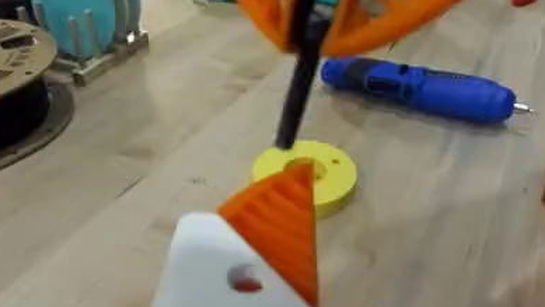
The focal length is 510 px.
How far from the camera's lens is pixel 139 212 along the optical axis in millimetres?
417

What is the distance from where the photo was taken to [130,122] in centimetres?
52.4

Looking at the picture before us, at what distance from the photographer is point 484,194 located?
42.8 centimetres

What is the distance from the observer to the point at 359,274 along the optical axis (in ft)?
1.183

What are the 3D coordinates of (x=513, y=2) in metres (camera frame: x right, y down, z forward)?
(0.390, -0.245, 0.799)

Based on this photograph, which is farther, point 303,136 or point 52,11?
point 52,11

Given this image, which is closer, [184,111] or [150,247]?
[150,247]

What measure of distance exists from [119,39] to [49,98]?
0.111 metres

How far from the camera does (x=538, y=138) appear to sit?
0.494 m

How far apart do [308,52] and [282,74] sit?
510 millimetres

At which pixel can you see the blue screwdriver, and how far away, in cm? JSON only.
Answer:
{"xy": [422, 90], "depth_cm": 51.4}

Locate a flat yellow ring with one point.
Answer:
(322, 171)

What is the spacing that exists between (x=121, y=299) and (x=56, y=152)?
19.4 centimetres

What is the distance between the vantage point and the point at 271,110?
54.2 centimetres

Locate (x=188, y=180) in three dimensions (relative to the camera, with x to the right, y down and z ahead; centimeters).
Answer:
(-7.2, 2.3, 44.9)

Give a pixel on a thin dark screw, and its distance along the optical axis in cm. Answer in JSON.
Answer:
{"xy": [300, 79], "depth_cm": 10.5}

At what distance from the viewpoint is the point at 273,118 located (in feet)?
1.729

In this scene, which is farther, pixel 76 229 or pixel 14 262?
pixel 76 229

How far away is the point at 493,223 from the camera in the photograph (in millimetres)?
398

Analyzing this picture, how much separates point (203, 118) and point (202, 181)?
0.333ft
